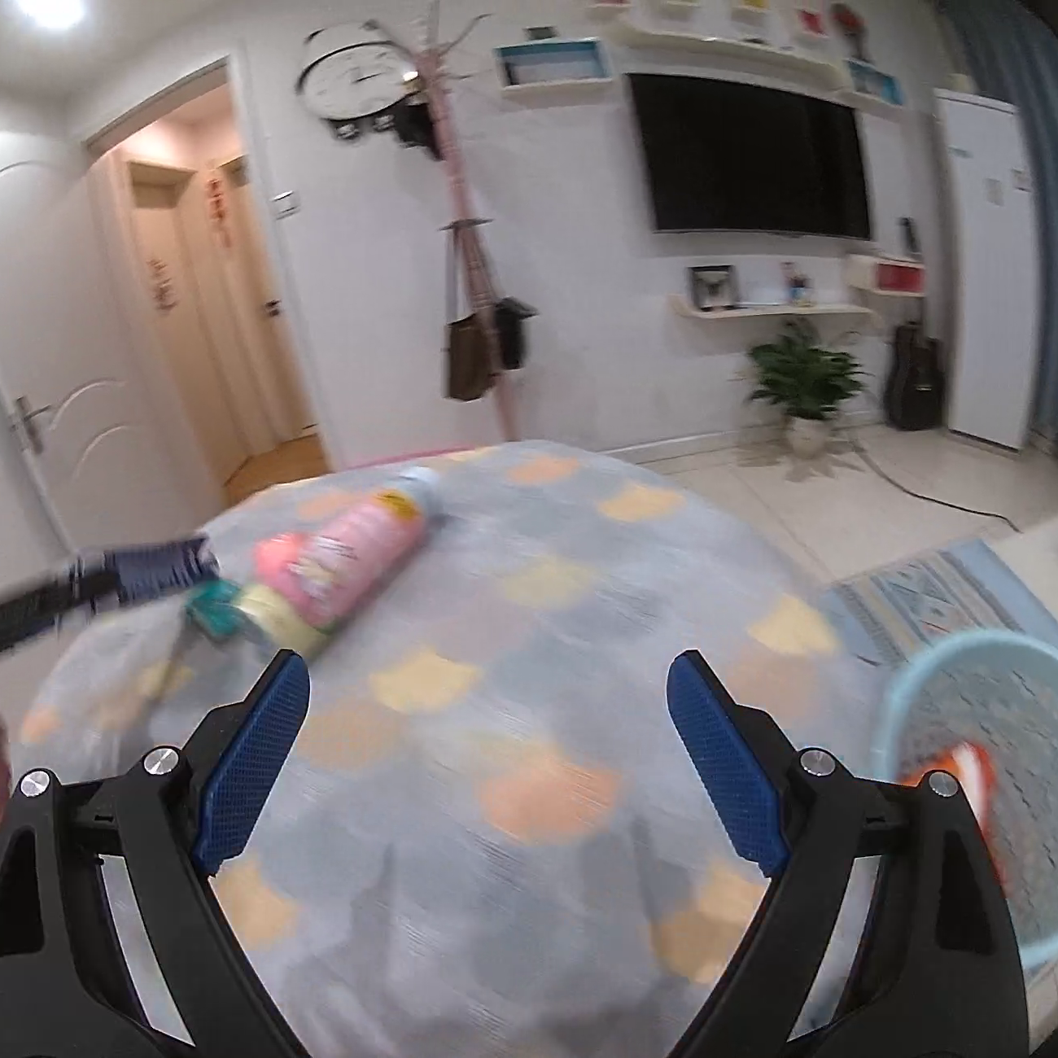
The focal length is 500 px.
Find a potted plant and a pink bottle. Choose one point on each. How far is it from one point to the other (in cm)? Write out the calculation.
Potted plant: pixel (802, 376), depth ≈ 161.9 cm
Pink bottle: pixel (350, 556), depth ≈ 30.1 cm
Gap across the image ≈ 142.9 cm
Depth gap = 161.9 − 30.1 = 131.8 cm
Distance = √(gap across the image² + depth gap²) = √(142.9² + 131.8²) = 194.4 cm
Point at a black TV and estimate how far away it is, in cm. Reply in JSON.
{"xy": [734, 155], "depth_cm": 131.2}
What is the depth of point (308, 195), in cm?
143.7
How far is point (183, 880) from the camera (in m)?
0.04
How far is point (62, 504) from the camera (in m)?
1.29
